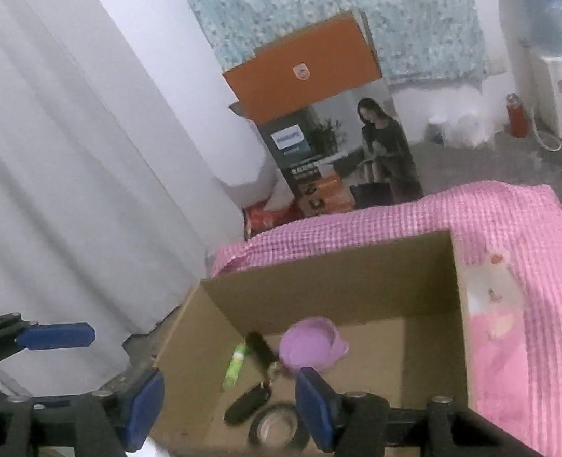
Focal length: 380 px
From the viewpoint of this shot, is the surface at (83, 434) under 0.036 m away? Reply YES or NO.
NO

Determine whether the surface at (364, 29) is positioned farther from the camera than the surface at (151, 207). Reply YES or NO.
NO

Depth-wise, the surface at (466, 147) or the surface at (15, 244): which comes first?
The surface at (15, 244)

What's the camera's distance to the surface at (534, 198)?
0.466 m

